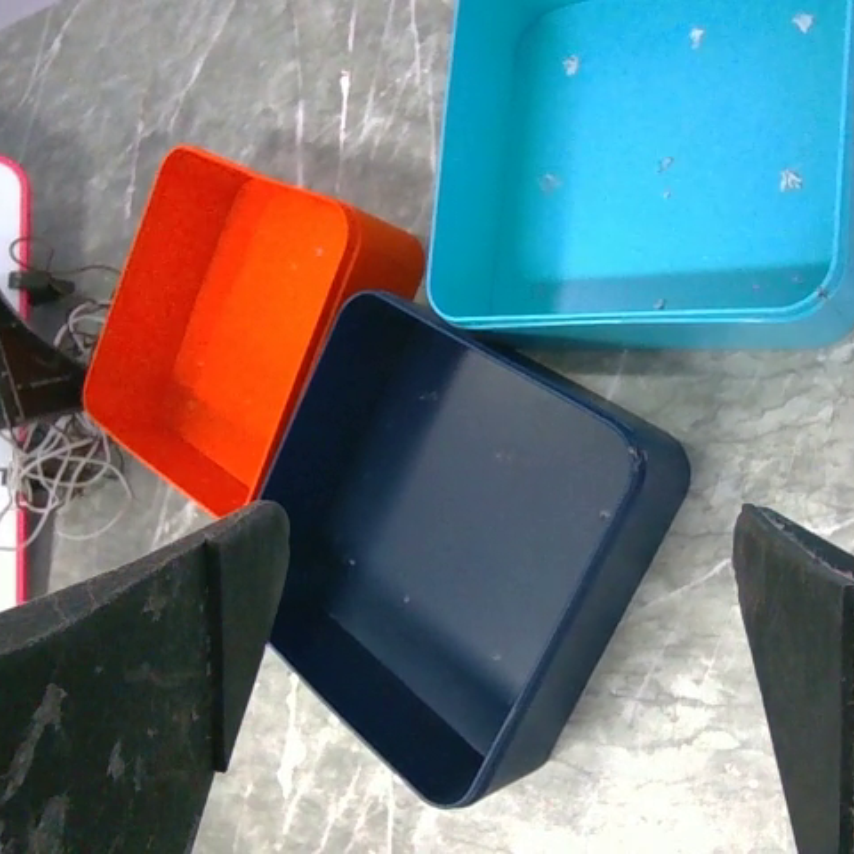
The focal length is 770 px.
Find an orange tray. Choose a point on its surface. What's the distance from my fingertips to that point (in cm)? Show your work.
Where the fingertips would meet: pixel (508, 520), depth ≈ 14.9 cm
Orange tray: pixel (255, 253), depth ≈ 50.9 cm
Ahead = object depth − fingertip depth = 50.9 − 14.9 = 36.0 cm
Right of the fingertips ≈ -18.2 cm
Down from the fingertips ≈ -13.1 cm
Distance = √(ahead² + right² + down²) = √(36.0² + (-18.2)² + (-13.1)²) = 42.4 cm
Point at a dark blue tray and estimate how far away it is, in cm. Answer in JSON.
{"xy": [479, 490], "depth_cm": 40.0}
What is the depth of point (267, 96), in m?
0.525
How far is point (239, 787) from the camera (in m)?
0.468
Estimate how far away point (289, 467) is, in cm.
40.5
